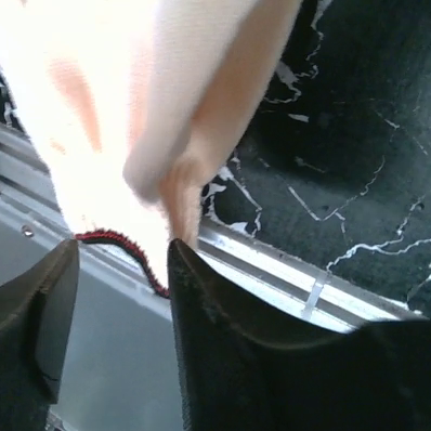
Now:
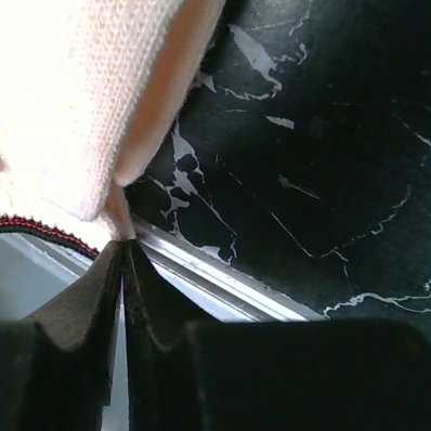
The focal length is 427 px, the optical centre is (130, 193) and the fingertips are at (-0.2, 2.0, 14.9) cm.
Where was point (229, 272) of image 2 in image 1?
[251, 245]
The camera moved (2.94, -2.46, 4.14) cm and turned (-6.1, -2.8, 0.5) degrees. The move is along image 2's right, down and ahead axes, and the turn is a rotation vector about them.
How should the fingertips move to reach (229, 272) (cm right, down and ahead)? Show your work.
Same point in image 1: (251, 245)
Lens distortion: small
Without the rotation = (251, 245) rotated by (6.1, 2.8, -0.5) degrees = (273, 199)
Parallax in y = 199 - 272 = -73 px
Pixels from centre = 199 - 193 = 6 px
Depth = (focal length × move down - pixels from centre × move ahead) / parallax = (427 × (-2.46) - 6 × 4.14) / (-73) = (-1050.42 - 24.84) / (-73) = -1075.26 / (-73) = 14.7 cm
Right of the camera = (x - centre x) × depth / focal length = (229 - 130) × 14.7 / 427 = 3.4 cm
Down from the camera = (y - centre y) × depth / focal length = (272 - 193) × 14.7 / 427 = 2.7 cm
From the fingertips = (right, down, depth) - fingertips = (3.4, 2.7, 14.7) - (-0.2, 2.0, 14.9) = (3.6, 0.7, -0.2) cm
Would the fingertips close on that exact spot? maybe
